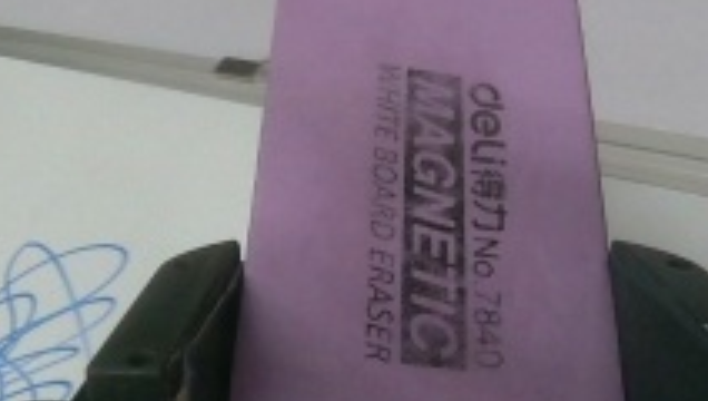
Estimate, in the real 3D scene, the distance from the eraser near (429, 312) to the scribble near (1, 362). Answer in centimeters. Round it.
19 centimeters
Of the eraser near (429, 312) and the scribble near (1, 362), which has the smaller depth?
the eraser
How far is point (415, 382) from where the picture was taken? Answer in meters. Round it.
0.08 meters
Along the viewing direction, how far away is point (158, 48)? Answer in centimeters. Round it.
32 centimeters
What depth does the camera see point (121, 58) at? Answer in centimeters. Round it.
31 centimeters
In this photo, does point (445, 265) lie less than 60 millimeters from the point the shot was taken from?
no
